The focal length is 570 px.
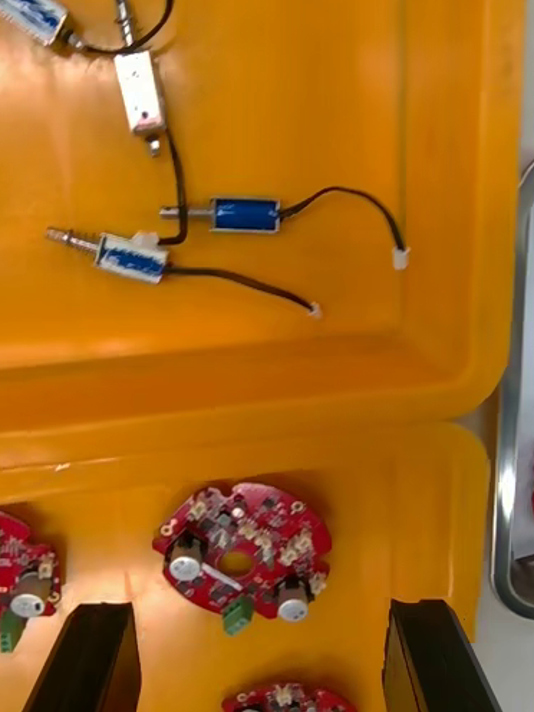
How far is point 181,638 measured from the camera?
32.1cm

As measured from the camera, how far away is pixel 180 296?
0.873ft

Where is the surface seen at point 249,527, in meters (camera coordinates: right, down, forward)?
(-0.009, 0.087, 0.286)

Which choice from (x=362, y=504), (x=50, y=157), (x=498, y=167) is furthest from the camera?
(x=362, y=504)

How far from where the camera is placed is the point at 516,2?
7.30 inches

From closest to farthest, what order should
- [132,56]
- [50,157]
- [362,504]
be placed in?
[132,56], [50,157], [362,504]

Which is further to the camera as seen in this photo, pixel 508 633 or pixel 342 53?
pixel 508 633

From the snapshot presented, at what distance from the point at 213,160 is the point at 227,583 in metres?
0.219

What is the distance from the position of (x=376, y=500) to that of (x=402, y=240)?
0.140 meters

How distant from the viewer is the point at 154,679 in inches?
12.88

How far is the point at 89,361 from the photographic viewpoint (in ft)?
0.880

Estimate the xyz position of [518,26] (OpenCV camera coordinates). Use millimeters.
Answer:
(85, -111, 188)

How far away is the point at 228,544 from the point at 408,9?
0.879ft

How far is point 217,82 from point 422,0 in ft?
0.297

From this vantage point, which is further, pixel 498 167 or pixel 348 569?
pixel 348 569

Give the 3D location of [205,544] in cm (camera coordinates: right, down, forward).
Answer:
(-3.2, 9.9, 29.5)

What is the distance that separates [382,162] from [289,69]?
0.059 m

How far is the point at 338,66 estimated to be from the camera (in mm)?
246

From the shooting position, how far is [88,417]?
0.215 m

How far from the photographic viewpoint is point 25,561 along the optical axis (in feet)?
0.925

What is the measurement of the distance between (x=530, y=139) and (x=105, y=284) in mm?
212

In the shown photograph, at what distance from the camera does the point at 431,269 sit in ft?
0.809
